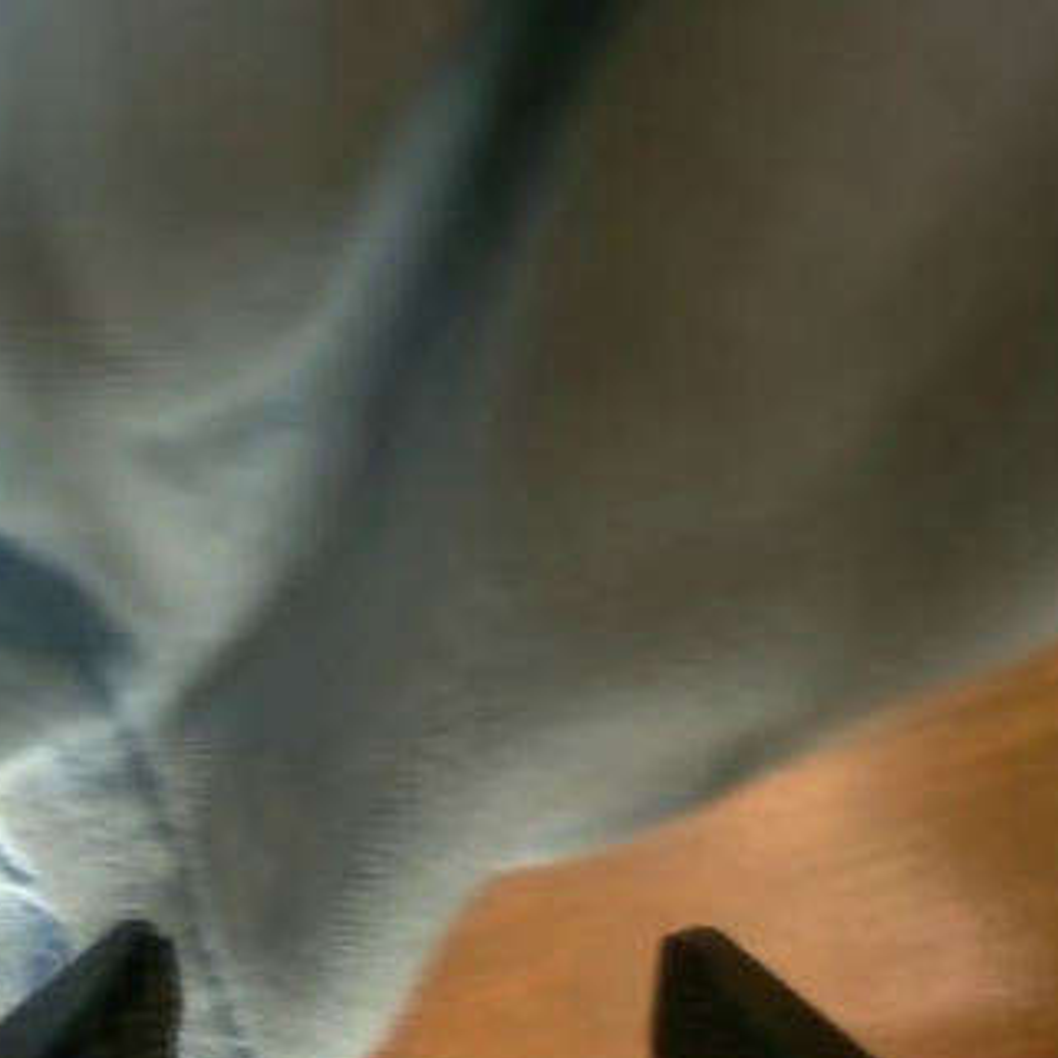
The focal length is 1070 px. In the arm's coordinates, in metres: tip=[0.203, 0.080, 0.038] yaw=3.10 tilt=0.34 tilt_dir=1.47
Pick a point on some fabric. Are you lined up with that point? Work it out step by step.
Fabric: at (248, 443)
Where the gripper would land: (423, 616)
Gap right in the picture ~ -0.018 m
Gap up in the picture ~ 0.026 m
Picture right, in the arm's axes = (cos(yaw), sin(yaw)) = (cos(3.10), sin(3.10)) = (-0.999, 0.042)
Picture up, in the arm's axes = (-sin(yaw), cos(yaw)) = (-0.042, -0.999)
Move = gap right * picture right + gap up * picture up = -0.018 * (-0.999, 0.042) + 0.026 * (-0.042, -0.999) = (0.017, -0.027) m
New position = tip + move = (0.203, 0.080) + (0.017, -0.027) = (0.220, 0.053) m
Distance to move = sqrt(0.017**2 + (-0.027)**2) = 0.032 m
Lined up (within 0.02 m)? 0.032 >= 0.02, so no
